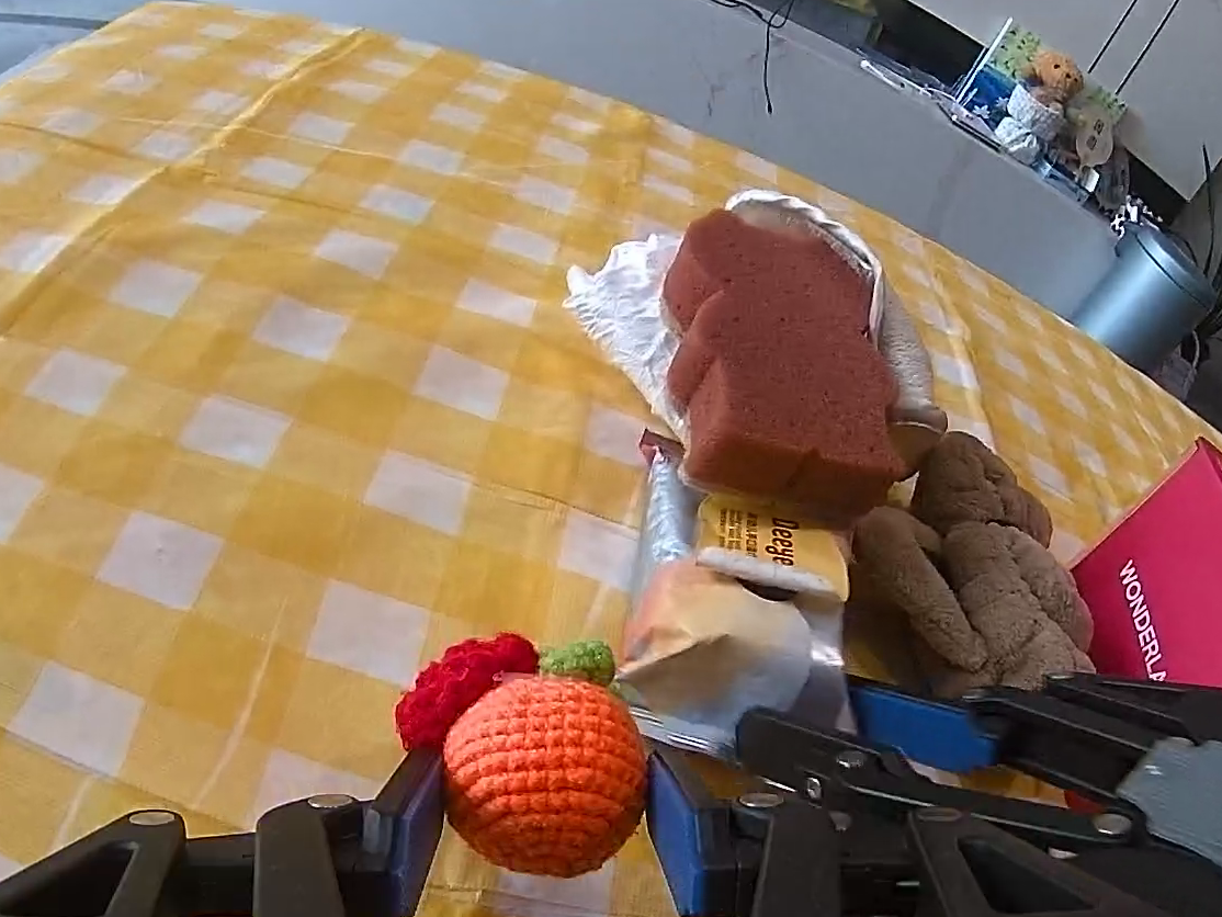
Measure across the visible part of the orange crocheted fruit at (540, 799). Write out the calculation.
True span ≈ 3.6 cm
Endpoints: (530, 874), (557, 675)
Span in the image = √((557 - 530)² + (874 - 675)²) = 201 px
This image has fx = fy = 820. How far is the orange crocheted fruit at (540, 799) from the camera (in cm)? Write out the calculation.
Distance = focal length · true span / span in the image = 820 · 3.6 / 201 = 14.7 cm
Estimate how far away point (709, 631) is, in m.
0.22
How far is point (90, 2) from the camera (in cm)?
128.6
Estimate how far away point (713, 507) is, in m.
0.25
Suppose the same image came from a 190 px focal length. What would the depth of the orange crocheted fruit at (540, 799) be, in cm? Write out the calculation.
Distance = focal length · true span / span in the image = 190 · 3.6 / 201 = 3.4 cm
